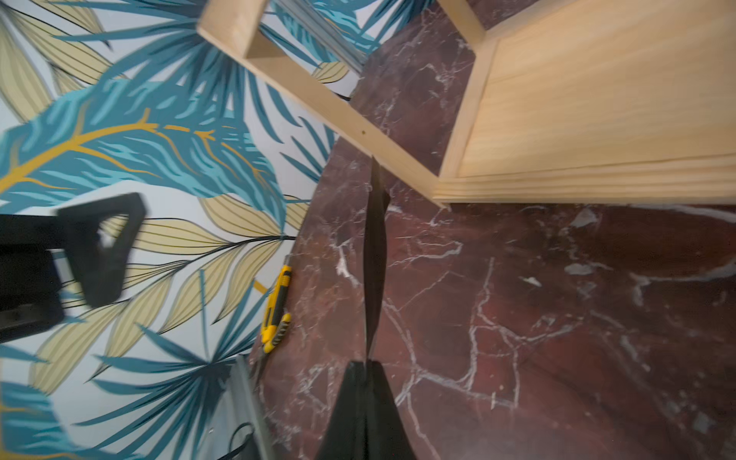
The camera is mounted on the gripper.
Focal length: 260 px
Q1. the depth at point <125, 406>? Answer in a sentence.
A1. The camera is 487 mm from point <125, 406>.

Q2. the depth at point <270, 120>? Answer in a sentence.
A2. The camera is 589 mm from point <270, 120>.

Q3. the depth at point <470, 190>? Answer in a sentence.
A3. The camera is 218 mm from point <470, 190>.

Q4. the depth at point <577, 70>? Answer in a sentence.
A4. The camera is 186 mm from point <577, 70>.

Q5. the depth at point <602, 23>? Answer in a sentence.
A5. The camera is 183 mm from point <602, 23>.

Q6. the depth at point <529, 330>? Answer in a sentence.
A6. The camera is 171 mm from point <529, 330>.

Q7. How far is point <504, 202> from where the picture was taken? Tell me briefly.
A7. Somewhere near 198 mm.

